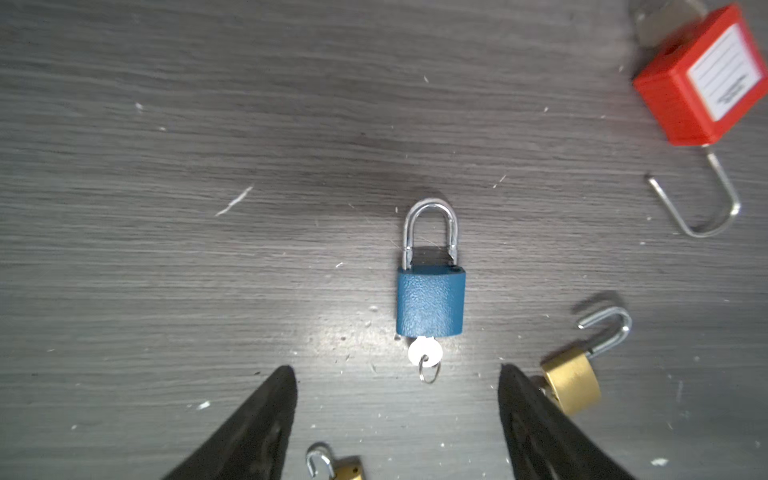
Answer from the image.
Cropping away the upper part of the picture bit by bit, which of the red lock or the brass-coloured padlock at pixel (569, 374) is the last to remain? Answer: the brass-coloured padlock
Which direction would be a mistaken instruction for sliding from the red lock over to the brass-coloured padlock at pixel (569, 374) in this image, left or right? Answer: right
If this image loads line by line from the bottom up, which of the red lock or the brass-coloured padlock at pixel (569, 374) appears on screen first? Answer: the brass-coloured padlock
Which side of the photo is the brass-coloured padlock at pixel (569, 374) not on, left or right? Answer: left
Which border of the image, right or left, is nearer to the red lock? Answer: right
